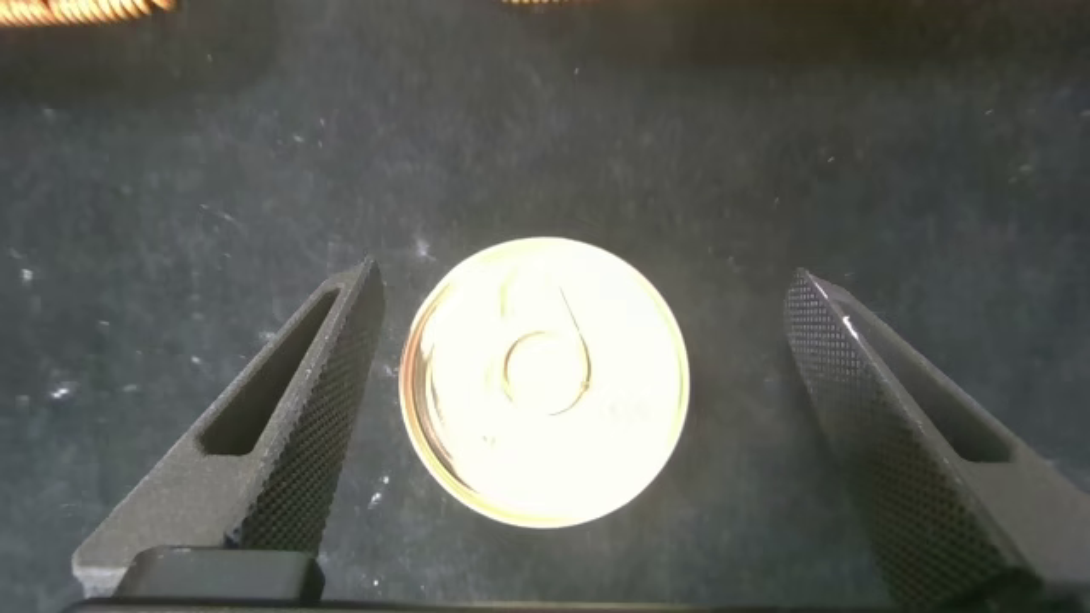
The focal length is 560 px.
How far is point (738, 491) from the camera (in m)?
0.163
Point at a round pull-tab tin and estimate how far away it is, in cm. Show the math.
Location: (542, 382)
Edges: (399, 383), (688, 383)
Apparent size = 688 - 399 = 289 px
Real size ≈ 6.7 cm
Depth = focal length * real size / apparent size = 560 * 6.7 / 289 = 13.0 cm
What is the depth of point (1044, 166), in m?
0.156
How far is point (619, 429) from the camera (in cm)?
12.7
